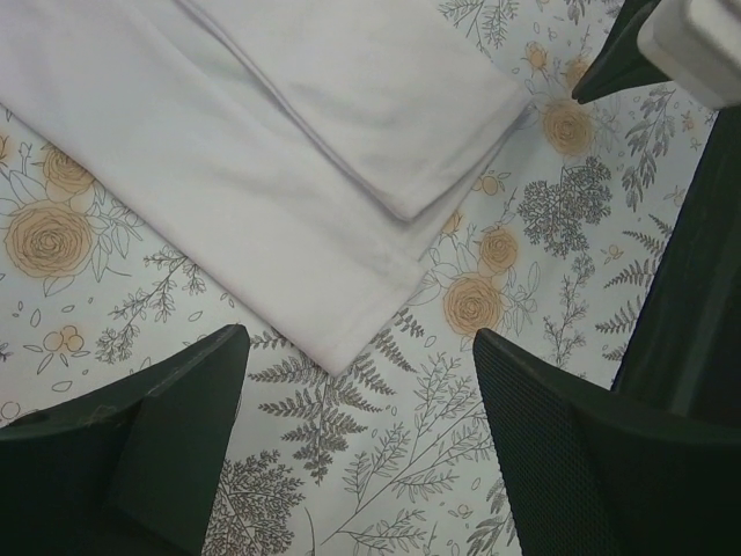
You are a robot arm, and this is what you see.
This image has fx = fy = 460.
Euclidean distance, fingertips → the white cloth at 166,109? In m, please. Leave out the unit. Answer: 0.185
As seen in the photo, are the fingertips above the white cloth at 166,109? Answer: no
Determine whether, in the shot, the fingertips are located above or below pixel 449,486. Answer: above
